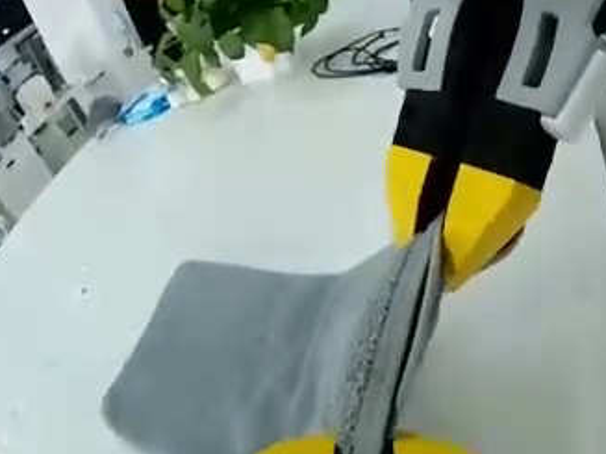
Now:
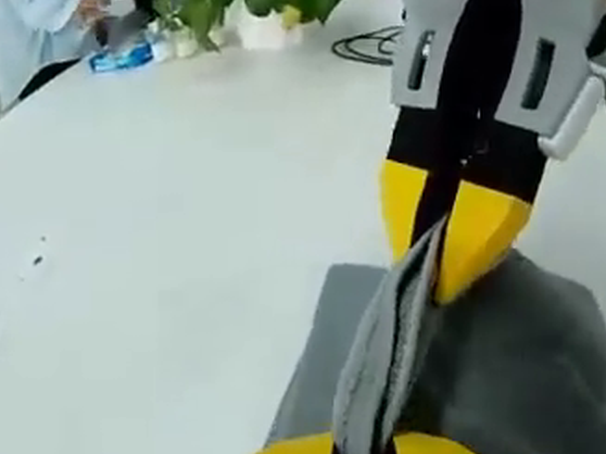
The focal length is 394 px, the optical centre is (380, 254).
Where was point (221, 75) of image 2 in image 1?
[224, 111]
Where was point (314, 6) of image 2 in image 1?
[277, 41]
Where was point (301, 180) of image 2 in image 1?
[255, 202]
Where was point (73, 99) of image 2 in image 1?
[110, 151]
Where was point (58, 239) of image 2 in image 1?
[97, 271]
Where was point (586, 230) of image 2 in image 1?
hidden
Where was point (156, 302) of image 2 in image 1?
[152, 307]
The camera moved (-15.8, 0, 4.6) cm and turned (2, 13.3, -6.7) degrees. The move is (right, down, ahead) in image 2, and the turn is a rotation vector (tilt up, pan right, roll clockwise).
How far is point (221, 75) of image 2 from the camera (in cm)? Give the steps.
In image 1: (224, 111)
Lens distortion: too large to triangulate
Depth ≈ 52.6 cm
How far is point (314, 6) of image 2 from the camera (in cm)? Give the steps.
In image 1: (277, 41)
Lens distortion: too large to triangulate
Depth ≈ 49.7 cm
